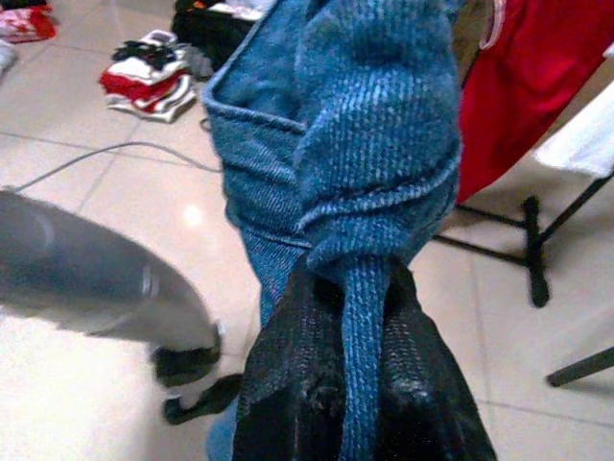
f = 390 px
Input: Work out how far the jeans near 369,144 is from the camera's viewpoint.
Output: Somewhere near 6.5 cm.
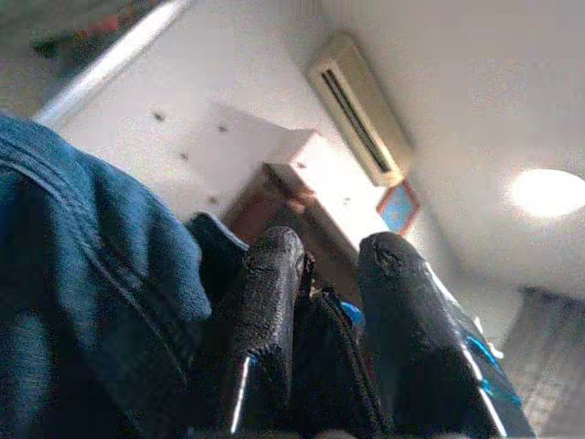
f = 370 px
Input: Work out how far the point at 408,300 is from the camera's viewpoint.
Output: Somewhere near 6.9 cm.
